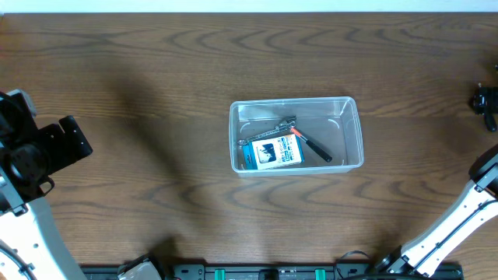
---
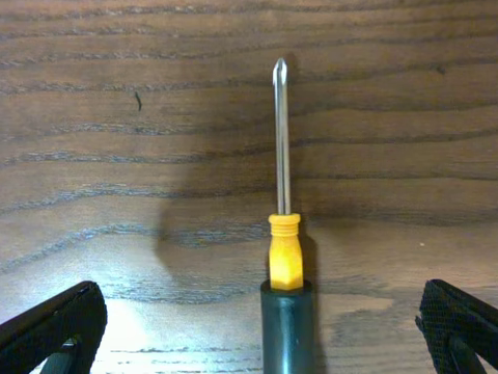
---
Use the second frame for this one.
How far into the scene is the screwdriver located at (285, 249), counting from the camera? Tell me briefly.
I'd say 10.8 cm.
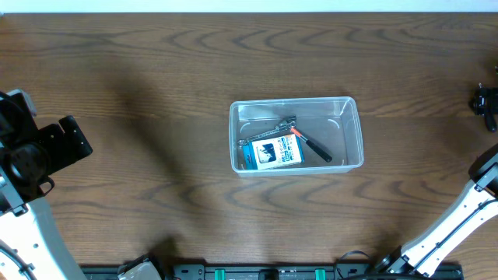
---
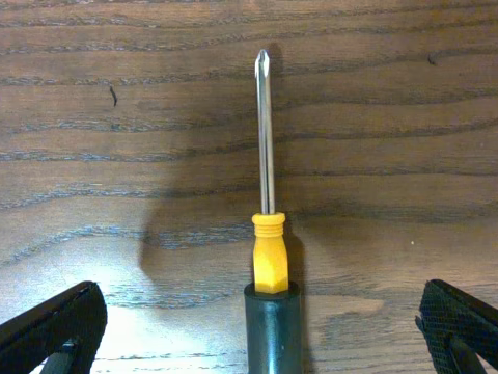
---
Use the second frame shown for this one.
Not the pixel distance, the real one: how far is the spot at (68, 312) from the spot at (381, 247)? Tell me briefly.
I'd say 9.9 cm.
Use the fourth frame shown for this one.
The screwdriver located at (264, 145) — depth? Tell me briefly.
11.2 cm or so.
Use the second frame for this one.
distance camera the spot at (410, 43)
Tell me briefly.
That's 11.5 cm.
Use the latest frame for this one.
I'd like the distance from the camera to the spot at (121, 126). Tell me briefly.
The camera is 11.2 cm from the spot at (121, 126).
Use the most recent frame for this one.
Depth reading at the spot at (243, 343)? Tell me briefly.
Close to 11.8 cm.
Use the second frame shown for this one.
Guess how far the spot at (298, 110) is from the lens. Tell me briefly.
I'd say 11.7 cm.
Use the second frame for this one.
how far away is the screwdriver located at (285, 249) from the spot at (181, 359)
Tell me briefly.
~5.8 cm
